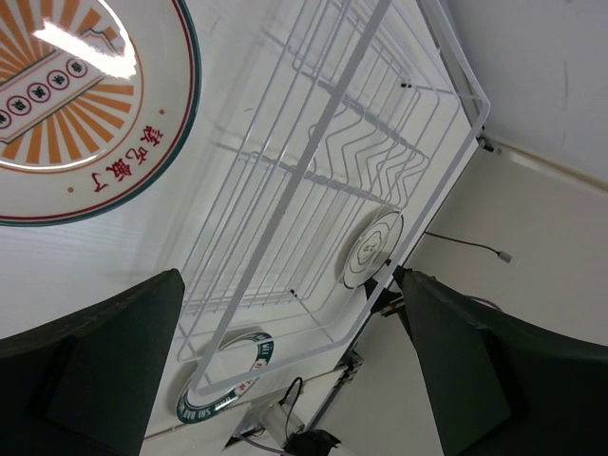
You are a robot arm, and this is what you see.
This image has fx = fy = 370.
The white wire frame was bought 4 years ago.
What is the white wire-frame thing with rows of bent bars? It is a white wire dish rack.
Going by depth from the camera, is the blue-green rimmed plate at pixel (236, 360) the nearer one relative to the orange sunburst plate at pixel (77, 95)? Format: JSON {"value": false}
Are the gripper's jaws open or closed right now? They are open.
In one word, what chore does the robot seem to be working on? Racking
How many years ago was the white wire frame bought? The white wire frame was bought 4 years ago.
